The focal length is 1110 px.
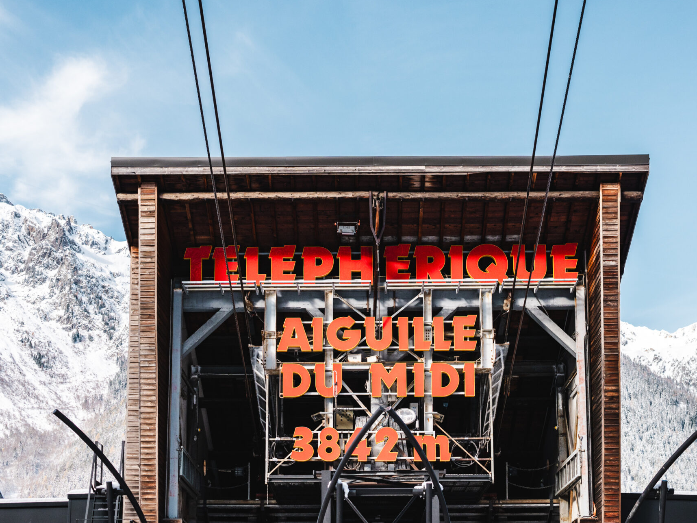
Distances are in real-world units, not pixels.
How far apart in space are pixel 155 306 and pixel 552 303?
9970 millimetres

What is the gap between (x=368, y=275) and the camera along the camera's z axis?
2877 centimetres

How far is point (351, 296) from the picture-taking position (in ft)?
94.2

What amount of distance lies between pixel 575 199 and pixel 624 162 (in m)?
1.49

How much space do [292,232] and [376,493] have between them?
690 centimetres

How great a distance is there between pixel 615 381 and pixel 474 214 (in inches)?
213

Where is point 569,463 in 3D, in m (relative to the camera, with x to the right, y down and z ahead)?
(5.80, 5.28, 29.01)

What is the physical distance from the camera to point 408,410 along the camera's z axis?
1103 inches

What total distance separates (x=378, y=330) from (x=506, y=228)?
13.8 ft

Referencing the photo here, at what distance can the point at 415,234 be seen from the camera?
28.7 m

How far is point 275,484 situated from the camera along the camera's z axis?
27.8 m

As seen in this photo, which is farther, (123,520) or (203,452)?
(203,452)

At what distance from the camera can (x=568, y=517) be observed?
94.6ft

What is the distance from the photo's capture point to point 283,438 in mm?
27258

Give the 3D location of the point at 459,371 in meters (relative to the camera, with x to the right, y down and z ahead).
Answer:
(2.81, 2.80, 28.22)

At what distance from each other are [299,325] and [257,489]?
8.75m

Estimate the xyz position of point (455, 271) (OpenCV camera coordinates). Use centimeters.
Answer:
(278, 26, 2886)

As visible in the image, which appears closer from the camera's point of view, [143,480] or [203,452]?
[143,480]

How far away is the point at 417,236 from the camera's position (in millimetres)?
28716

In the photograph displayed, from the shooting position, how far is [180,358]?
27946 millimetres
